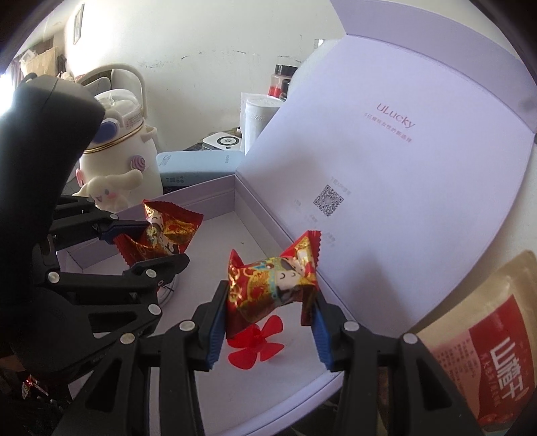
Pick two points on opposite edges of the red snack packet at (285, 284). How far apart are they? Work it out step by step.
Physical span ≈ 4.1 cm
Edges: (229, 282), (318, 286)
Span in the image = sqrt((318 - 229)^2 + (286 - 282)^2) = 89 px
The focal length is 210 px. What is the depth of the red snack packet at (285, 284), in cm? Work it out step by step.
Distance = focal length * physical span / span in the image = 210 * 4.1 / 89 = 9.7 cm
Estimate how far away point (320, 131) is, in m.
0.158
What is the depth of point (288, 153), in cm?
17.8
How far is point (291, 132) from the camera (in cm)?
17.7
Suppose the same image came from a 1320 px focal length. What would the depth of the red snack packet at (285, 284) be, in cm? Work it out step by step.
Distance = focal length * physical span / span in the image = 1320 * 4.1 / 89 = 60.8 cm
